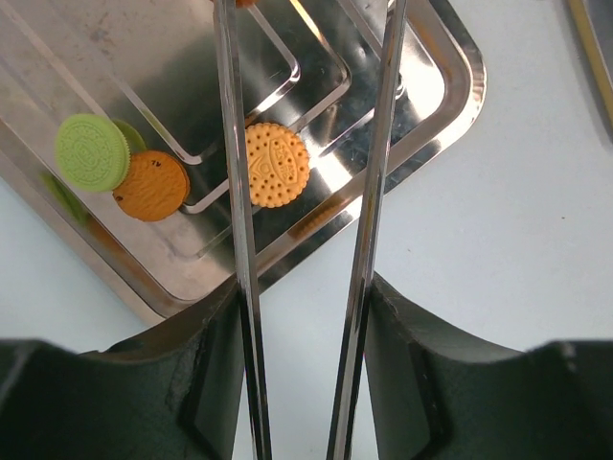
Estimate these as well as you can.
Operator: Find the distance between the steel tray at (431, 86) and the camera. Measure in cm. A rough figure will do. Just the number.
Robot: 22
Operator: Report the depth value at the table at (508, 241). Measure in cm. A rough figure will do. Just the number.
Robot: 25
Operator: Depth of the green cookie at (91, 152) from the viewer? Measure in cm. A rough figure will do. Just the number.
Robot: 21
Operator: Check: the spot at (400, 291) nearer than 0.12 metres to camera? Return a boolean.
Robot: false
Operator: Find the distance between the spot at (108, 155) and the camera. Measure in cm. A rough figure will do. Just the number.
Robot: 21
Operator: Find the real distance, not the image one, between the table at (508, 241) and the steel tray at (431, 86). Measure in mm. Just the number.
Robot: 112
